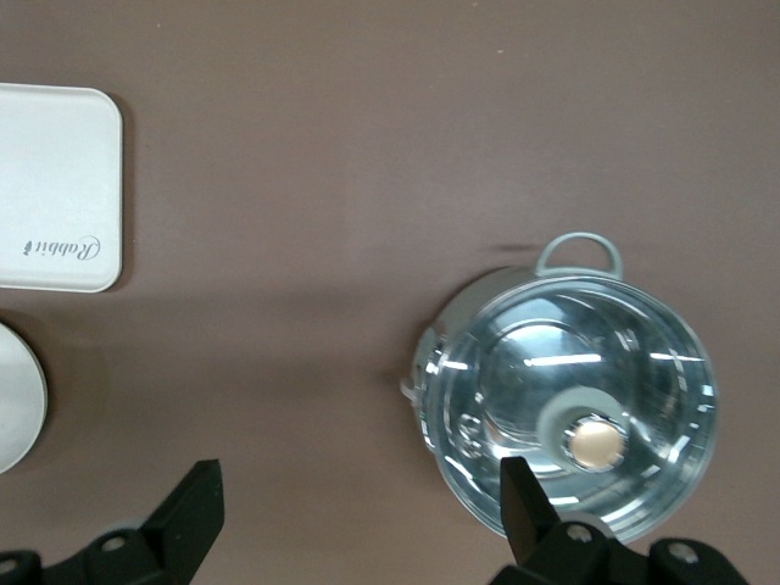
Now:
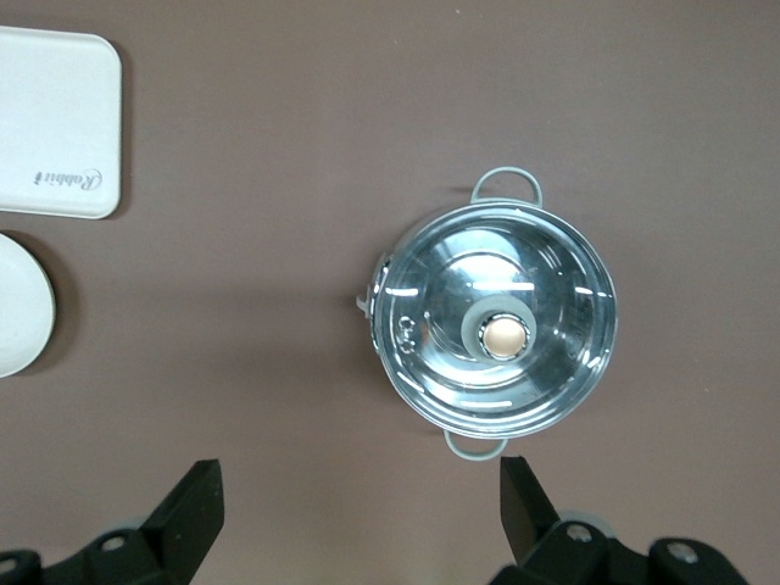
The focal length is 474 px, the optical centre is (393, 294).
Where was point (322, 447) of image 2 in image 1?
[357, 544]
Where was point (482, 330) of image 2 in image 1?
[566, 435]
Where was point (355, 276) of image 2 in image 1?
[390, 348]
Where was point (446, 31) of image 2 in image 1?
[488, 72]
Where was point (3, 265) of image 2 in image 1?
out of view
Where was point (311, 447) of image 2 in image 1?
[345, 544]
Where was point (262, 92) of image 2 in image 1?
[282, 145]
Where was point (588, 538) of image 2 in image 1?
on the gripper
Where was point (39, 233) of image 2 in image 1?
[29, 310]
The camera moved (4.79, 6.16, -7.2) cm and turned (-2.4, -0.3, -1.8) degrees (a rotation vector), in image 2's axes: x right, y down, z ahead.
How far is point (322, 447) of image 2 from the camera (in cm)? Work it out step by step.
In image 1: (357, 544)
Lens distortion: small
Corrected for the turn = (357, 544) rotated by (2.4, 0.3, 1.8) degrees = (353, 518)
Parallax in y = 518 − 447 = 71 px
Pixels from centre = 518 − 294 = 224 px
Depth = (focal length × move down − pixels from centre × move ahead) / parallax = (474 × 6.16 − 224 × (-7.2)) / 71 = (2919.84 − (-1612.8)) / 71 = 4532.64 / 71 = 63.8 cm
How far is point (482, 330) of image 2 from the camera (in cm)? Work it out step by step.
In image 1: (566, 435)
Lens distortion: small
Corrected for the turn = (566, 435) rotated by (2.4, 0.3, 1.8) degrees = (563, 419)
Parallax in y = 419 − 330 = 89 px
Pixels from centre = 419 − 294 = 125 px
Depth = (focal length × move down − pixels from centre × move ahead) / parallax = (474 × 6.16 − 125 × (-7.2)) / 89 = (2919.84 − (-900)) / 89 = 3819.84 / 89 = 42.9 cm
